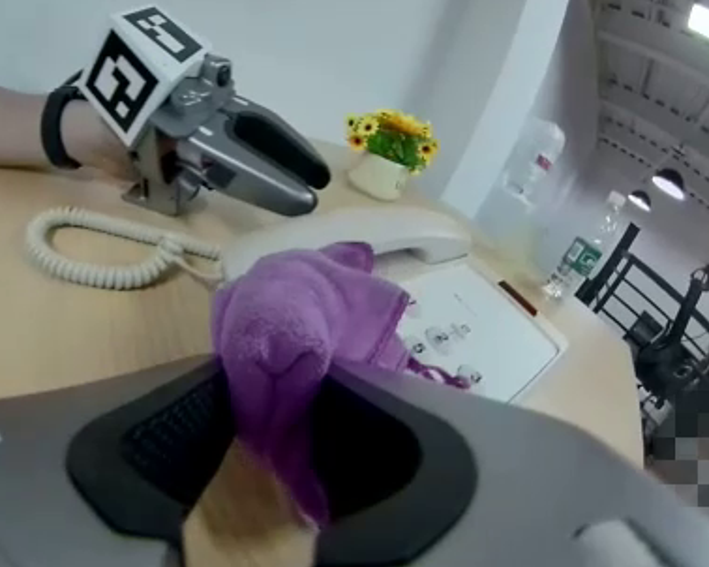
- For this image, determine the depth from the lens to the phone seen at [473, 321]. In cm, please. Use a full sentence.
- The estimated depth of the phone seen at [473, 321] from the camera is 19.4 centimeters.
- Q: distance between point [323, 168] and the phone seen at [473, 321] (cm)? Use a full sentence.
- Going straight from point [323, 168] to the phone seen at [473, 321] covers 16.2 centimeters.
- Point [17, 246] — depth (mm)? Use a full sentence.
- Point [17, 246] is at a depth of 104 millimeters.
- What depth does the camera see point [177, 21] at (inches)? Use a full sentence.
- The camera sees point [177, 21] at a depth of 5.0 inches.
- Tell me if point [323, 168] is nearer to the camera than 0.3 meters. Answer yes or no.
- yes
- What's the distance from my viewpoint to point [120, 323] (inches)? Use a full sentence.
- The range from the camera to point [120, 323] is 4.9 inches.
